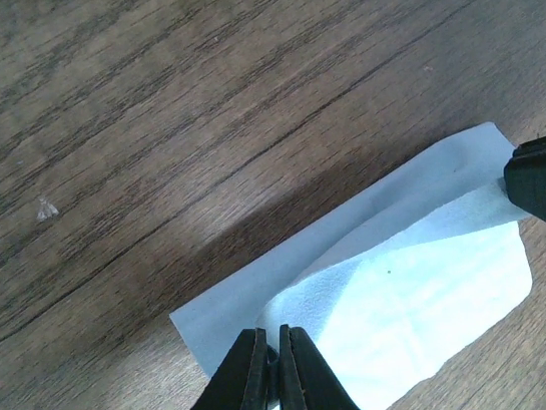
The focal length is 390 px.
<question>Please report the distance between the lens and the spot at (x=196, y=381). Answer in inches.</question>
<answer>Roughly 4.9 inches.</answer>
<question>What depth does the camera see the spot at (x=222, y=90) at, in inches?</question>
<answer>Roughly 4.7 inches.</answer>
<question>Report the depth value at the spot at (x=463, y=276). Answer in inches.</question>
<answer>Roughly 6.0 inches.</answer>
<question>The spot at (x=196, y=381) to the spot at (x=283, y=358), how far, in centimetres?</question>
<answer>Roughly 6.2 centimetres.</answer>
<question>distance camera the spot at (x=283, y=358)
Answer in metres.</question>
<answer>Roughly 0.076 metres.</answer>
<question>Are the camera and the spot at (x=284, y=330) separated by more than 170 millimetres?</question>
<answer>No.</answer>
